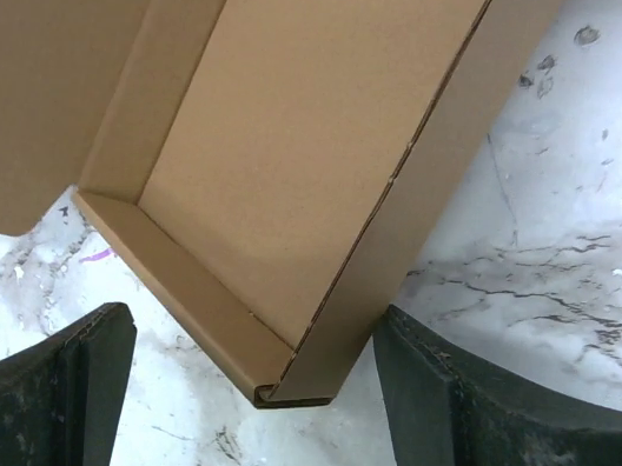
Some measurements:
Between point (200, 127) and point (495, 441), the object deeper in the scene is point (200, 127).
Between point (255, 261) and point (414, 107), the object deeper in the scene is point (255, 261).
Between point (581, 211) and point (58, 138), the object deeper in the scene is point (58, 138).
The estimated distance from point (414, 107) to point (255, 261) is 2.8 inches.
